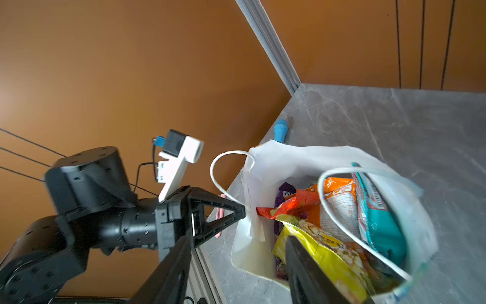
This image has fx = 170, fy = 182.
> On which side should I place a label so it stays clear of the yellow packet at (323,250), left or right?
left
> To extend this photo's scene beyond the gripper, continuing away from the yellow packet at (323,250), should I add canvas on the right or left edge?
left
